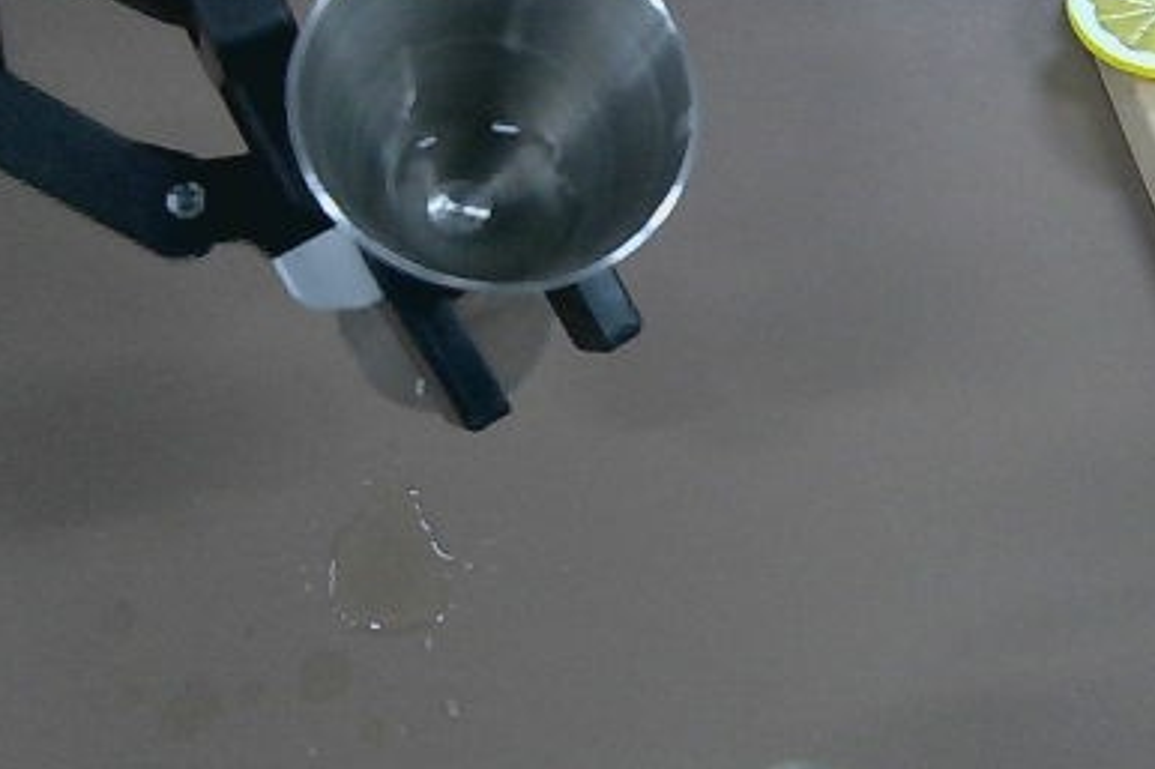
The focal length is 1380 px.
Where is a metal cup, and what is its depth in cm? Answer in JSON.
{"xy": [486, 88], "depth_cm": 20.2}
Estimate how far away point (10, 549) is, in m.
0.341
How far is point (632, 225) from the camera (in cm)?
17.9
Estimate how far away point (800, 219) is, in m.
0.420
